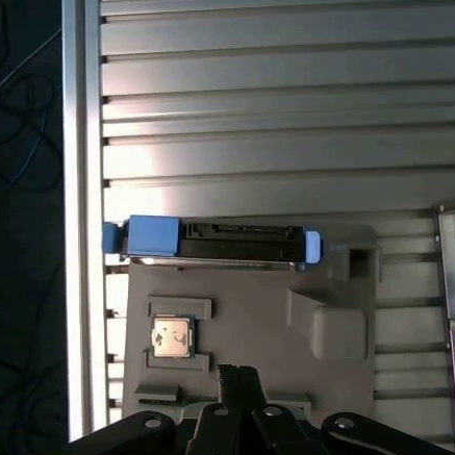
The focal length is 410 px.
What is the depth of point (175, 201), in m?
0.38
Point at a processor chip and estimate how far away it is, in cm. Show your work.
Pixel: (173, 332)
Opposite edges: (152, 336), (192, 336)
Span in the image = 192 − 152 = 40 px
Actual span ≈ 3.3 cm
Depth = focal length × actual span / span in the image = 410 × 3.3 / 40 = 33.8 cm
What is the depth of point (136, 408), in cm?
35.3
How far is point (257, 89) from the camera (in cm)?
38.3
